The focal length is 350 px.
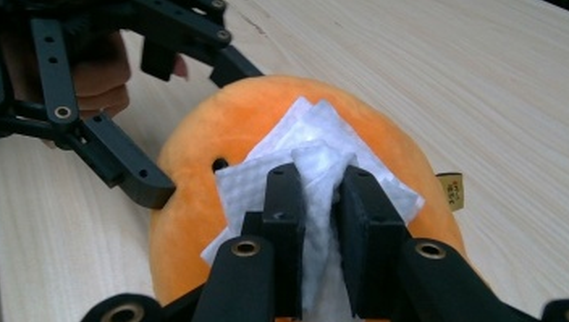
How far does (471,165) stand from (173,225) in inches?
8.85

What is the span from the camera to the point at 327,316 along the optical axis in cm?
8.3

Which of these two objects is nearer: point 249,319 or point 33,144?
point 249,319

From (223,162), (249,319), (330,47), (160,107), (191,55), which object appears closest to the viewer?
(249,319)

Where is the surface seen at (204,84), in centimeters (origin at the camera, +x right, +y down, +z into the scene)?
(-7.2, -6.9, 31.8)

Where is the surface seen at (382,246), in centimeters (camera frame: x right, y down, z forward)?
(2.0, 1.7, 7.0)

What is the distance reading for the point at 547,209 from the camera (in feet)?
0.756

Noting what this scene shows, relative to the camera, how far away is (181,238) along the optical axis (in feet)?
0.347

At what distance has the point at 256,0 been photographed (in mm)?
428

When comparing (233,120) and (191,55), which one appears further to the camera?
(191,55)

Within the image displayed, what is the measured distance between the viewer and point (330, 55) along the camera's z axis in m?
0.349

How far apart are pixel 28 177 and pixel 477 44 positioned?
42.2 centimetres

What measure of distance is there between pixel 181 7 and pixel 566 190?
0.275 meters

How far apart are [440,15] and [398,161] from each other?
361 mm

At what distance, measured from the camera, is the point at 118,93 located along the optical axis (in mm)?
206

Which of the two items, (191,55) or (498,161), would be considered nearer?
(191,55)

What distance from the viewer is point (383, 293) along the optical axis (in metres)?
0.073

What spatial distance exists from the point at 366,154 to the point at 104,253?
17.3cm

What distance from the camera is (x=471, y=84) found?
1.051 feet

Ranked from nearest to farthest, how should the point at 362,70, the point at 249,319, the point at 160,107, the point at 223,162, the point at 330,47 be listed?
the point at 249,319, the point at 223,162, the point at 160,107, the point at 362,70, the point at 330,47

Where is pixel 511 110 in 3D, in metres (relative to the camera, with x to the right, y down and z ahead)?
(0.192, -0.042, 0.297)

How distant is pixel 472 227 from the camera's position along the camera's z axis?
0.725 feet

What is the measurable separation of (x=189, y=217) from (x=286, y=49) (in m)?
0.284
